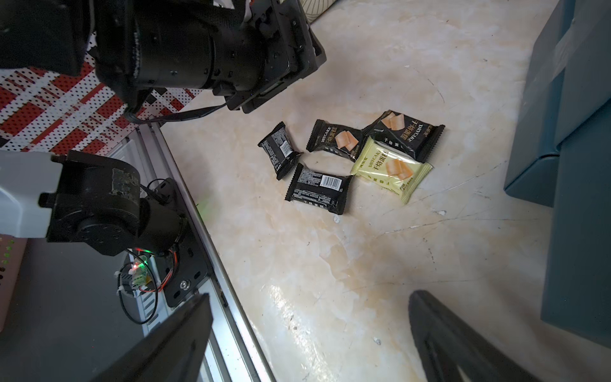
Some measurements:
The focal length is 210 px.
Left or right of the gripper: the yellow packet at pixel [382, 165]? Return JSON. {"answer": "right"}
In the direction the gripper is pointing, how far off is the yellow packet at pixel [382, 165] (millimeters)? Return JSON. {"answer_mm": 187}
